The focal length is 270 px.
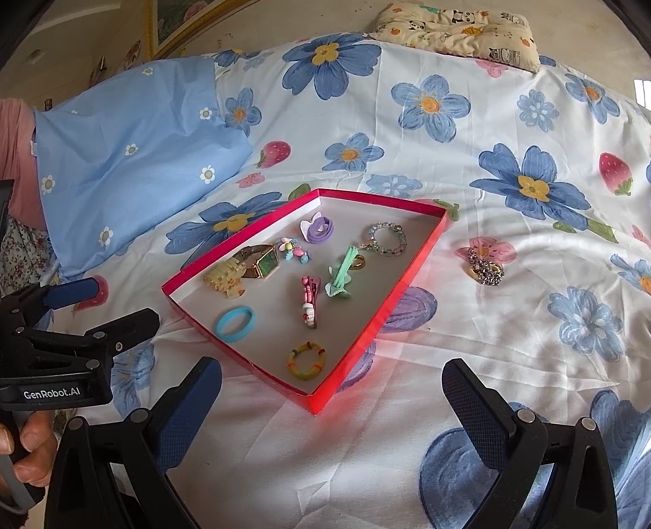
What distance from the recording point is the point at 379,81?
0.506 metres

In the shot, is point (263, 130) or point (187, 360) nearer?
point (187, 360)

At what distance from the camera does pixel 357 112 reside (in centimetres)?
56.5

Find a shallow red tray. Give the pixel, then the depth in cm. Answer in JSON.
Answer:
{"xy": [415, 269], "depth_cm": 23.8}

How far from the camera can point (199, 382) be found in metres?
0.082

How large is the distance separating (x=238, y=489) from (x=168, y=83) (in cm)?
105.6

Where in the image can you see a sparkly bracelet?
(485, 269)

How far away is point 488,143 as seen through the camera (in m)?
0.467

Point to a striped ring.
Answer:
(306, 359)

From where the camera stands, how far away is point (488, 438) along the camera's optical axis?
5.9 cm

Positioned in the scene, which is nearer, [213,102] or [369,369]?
[369,369]

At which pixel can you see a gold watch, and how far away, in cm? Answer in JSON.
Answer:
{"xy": [260, 260], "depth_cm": 27.3}

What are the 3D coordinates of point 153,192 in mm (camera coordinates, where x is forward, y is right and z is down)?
(536, -420, -184)

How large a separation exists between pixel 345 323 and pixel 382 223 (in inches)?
7.22

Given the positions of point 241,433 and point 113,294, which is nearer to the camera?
point 241,433

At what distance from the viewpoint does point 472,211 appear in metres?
0.375

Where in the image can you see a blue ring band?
(234, 323)

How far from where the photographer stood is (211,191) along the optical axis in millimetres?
649

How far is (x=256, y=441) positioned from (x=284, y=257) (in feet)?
0.695

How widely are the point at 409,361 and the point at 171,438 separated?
0.156 meters

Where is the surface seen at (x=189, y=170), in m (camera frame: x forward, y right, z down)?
(0.600, -0.354, -0.251)

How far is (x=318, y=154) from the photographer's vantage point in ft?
2.090

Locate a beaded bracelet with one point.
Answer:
[387, 239]
